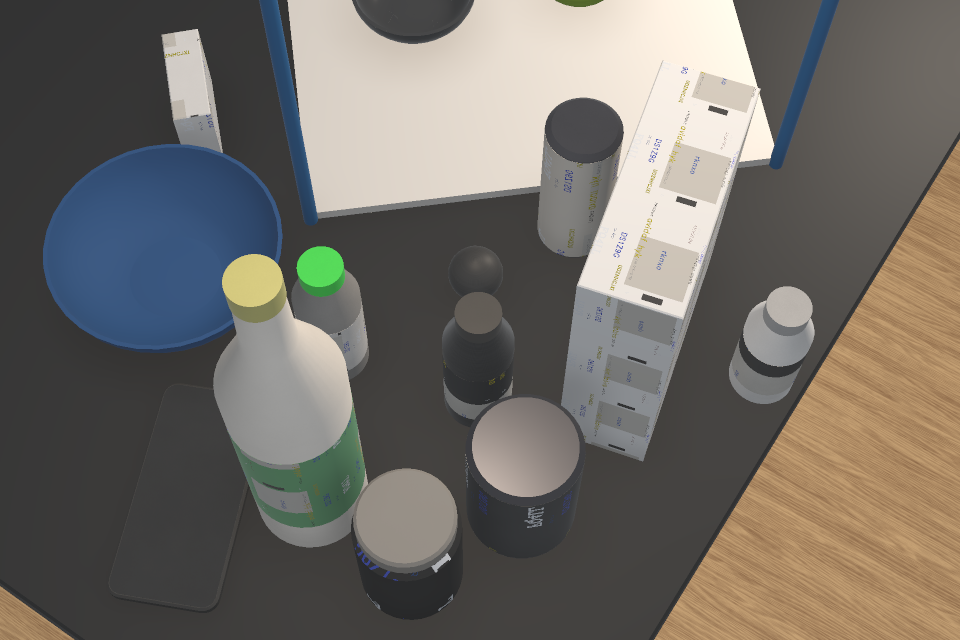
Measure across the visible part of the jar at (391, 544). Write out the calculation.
Actual span ≈ 6.6 cm
Edges: (353, 544), (462, 544)
Apparent span = 462 - 353 = 109 px
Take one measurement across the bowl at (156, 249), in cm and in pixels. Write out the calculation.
Actual span ≈ 16.2 cm
Edges: (97, 337), (223, 153)
Apparent span = √((223 - 97)² + (337 - 153)²) = 223 px
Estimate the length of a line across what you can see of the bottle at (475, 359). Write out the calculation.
Actual span ≈ 4.5 cm
Edges: (443, 359), (513, 359)
Apparent span = 513 - 443 = 70 px
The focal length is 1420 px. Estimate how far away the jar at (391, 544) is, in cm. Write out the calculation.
Depth = focal length · actual span / apparent span = 1420 · 6.6 / 109 = 86.0 cm
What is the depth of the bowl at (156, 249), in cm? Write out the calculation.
Depth = focal length · actual span / apparent span = 1420 · 16.2 / 223 = 103.2 cm
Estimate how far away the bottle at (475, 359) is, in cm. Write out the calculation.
Depth = focal length · actual span / apparent span = 1420 · 4.5 / 70 = 91.3 cm
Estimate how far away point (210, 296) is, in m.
1.038
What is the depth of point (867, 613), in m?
1.818
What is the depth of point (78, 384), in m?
1.009
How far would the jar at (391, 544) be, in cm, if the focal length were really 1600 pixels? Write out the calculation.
Depth = focal length · actual span / apparent span = 1600 · 6.6 / 109 = 96.9 cm
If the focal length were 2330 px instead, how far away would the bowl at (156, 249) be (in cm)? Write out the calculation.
Depth = focal length · actual span / apparent span = 2330 · 16.2 / 223 = 169.3 cm
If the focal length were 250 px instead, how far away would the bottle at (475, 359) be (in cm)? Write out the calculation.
Depth = focal length · actual span / apparent span = 250 · 4.5 / 70 = 16.1 cm
